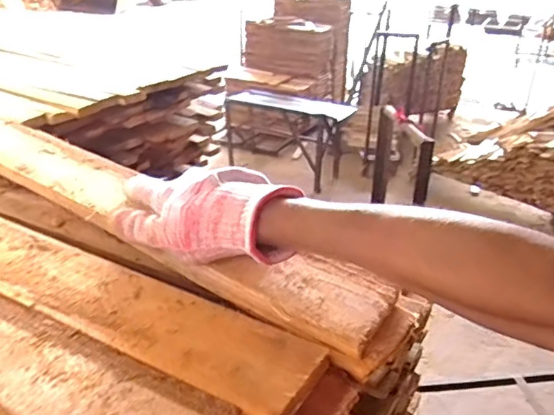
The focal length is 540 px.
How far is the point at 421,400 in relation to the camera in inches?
101.19

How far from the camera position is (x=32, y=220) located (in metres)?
0.511

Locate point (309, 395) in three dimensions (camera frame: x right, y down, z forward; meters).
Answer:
(0.020, 0.116, 0.330)

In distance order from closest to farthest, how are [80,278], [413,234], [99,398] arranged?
1. [99,398]
2. [413,234]
3. [80,278]

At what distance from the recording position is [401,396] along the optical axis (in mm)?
907

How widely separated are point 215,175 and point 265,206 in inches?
2.40

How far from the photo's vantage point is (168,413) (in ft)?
0.969

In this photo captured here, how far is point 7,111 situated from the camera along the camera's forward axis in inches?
28.64

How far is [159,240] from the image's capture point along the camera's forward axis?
0.406 metres

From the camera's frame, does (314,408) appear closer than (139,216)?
Yes

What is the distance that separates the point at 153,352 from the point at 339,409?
4.71 inches

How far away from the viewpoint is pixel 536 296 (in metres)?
0.298

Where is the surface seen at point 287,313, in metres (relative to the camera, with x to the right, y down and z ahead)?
(0.007, 0.073, 0.369)

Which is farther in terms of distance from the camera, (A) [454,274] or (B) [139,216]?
(B) [139,216]

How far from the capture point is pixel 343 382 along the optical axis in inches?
13.53

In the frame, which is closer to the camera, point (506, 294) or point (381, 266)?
point (506, 294)

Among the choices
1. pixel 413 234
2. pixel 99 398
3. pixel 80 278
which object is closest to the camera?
pixel 99 398

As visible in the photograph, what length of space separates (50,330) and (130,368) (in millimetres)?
66

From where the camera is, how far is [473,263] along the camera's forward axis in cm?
31.9

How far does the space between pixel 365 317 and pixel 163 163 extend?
2.287ft

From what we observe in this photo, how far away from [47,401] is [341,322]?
180mm

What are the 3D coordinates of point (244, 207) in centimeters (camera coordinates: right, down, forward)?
(-2.2, 0.0, 37.6)

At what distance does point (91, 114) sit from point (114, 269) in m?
0.441
